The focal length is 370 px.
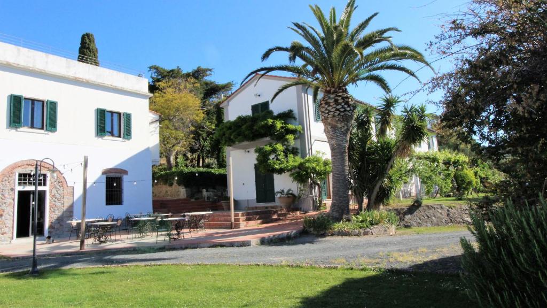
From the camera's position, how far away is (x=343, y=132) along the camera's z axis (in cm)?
1384

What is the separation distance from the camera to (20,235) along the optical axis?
1619cm

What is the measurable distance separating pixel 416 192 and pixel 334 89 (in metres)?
16.2

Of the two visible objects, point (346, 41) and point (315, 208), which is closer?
point (346, 41)

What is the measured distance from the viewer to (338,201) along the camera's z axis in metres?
13.6

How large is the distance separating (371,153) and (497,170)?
9514mm

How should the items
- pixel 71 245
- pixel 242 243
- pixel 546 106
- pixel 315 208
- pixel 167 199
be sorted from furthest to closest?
pixel 167 199 → pixel 315 208 → pixel 71 245 → pixel 242 243 → pixel 546 106

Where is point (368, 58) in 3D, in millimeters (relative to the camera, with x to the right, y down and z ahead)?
(3551, -3551, 13594)

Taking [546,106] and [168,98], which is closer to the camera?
[546,106]

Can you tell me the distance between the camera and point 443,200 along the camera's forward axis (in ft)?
58.0

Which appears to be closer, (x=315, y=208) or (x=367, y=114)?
(x=367, y=114)

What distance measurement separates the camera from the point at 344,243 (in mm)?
10859

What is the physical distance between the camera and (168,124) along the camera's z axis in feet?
99.9

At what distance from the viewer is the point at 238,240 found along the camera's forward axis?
11.8m

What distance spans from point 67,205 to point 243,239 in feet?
33.1

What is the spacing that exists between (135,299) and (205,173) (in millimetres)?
21408

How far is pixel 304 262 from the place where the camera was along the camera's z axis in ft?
26.7

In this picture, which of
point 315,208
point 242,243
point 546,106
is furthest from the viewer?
point 315,208

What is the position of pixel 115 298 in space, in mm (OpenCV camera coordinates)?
(-2553, 2337, 5902)

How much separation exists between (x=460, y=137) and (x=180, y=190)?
23479mm

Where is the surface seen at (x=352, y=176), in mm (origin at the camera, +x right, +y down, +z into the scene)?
(3360, 962, 15461)

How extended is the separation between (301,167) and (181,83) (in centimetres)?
1908

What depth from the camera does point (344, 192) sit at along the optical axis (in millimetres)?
13586
